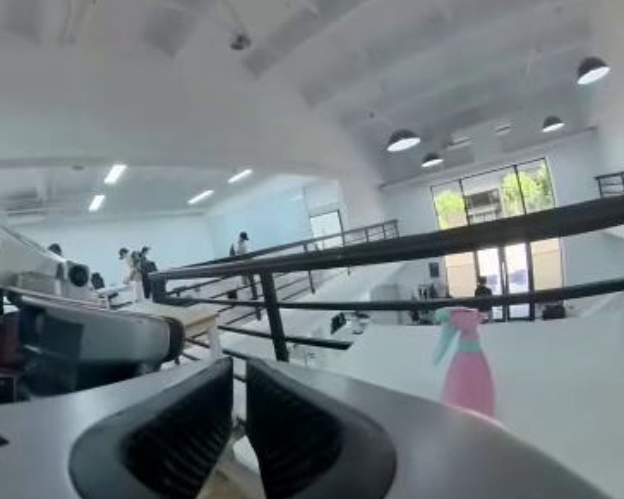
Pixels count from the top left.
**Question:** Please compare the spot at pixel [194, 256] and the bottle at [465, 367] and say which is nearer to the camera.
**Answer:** bottle at [465, 367]

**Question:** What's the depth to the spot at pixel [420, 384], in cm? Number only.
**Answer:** 54.6

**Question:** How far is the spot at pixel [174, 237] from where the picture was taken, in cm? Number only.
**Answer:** 660.6

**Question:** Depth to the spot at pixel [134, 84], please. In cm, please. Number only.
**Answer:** 219.1

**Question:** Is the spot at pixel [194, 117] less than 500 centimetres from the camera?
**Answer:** yes

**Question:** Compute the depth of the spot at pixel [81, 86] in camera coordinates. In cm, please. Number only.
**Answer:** 170.4

